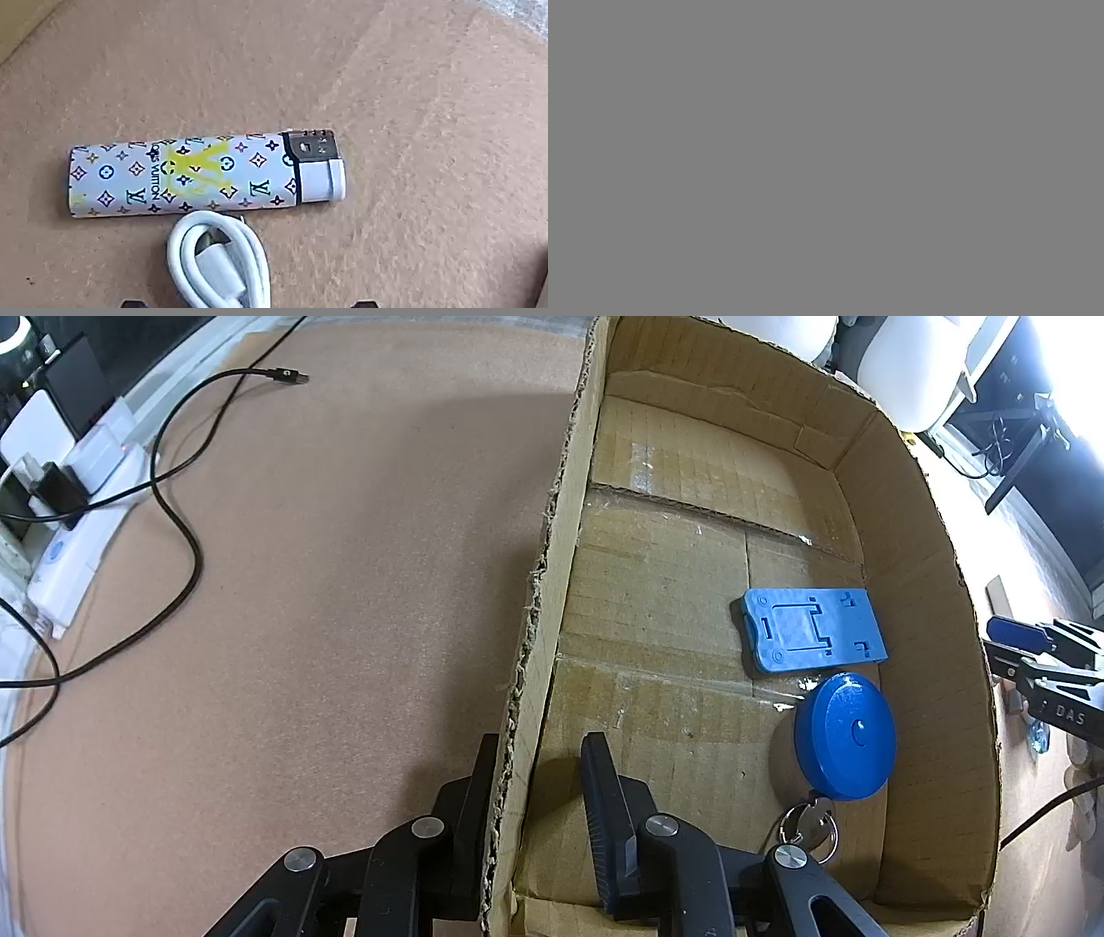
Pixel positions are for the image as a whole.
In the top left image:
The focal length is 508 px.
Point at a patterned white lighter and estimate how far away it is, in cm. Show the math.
Pixel: (196, 178)
Endpoints: (67, 184), (344, 166)
Size in pixels = √((344 − 67)² + (184 − 166)²) = 278 px
True size ≈ 8.2 cm
Depth = focal length × true size / size in pixels = 508 × 8.2 / 278 = 15.0 cm
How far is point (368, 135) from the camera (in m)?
0.16
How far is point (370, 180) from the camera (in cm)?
15.6
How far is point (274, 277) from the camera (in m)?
0.14
